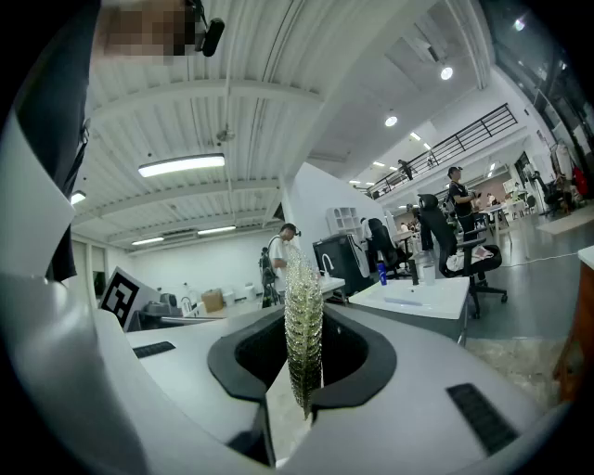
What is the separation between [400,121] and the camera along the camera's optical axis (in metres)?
3.95

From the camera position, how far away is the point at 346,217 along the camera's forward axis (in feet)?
12.15

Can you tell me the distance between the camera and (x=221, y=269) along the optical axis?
4.59 meters

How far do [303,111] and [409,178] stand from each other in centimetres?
583.7

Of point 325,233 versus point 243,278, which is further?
point 243,278

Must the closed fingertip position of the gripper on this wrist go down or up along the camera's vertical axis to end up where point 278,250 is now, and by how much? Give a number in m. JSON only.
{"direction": "down", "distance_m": 0.134}

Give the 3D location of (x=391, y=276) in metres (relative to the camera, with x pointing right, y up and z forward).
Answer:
(1.481, -0.686, 2.123)

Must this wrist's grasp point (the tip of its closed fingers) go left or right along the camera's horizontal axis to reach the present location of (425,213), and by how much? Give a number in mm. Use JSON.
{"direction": "right", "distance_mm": 1084}

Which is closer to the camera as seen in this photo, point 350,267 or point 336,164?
point 350,267

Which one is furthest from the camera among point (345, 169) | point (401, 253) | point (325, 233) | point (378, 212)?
point (345, 169)

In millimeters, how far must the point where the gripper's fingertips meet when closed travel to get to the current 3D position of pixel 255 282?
5472

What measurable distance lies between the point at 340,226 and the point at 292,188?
162.5 centimetres

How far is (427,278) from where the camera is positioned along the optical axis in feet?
2.24

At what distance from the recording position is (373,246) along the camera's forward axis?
2.10 metres

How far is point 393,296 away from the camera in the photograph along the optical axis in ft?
2.56

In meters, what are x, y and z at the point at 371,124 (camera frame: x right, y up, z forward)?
(2.708, 4.461, 4.439)

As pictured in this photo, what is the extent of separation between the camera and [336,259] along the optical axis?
2.07 meters

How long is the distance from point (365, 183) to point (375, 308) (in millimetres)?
7554

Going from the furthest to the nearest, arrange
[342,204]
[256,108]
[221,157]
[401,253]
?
[342,204] → [401,253] → [221,157] → [256,108]

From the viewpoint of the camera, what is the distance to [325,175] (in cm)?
402.5

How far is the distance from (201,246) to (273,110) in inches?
194.42

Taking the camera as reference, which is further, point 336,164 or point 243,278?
point 336,164

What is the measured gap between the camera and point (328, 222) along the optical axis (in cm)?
364.8

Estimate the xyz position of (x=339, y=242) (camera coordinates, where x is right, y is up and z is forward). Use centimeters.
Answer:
(52.5, -10.2, 206.1)

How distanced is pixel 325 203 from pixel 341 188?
3.046 feet

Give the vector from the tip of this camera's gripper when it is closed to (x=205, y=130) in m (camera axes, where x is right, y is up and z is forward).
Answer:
(-1.208, 1.355, 1.169)

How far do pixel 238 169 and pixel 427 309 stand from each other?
9.490 feet
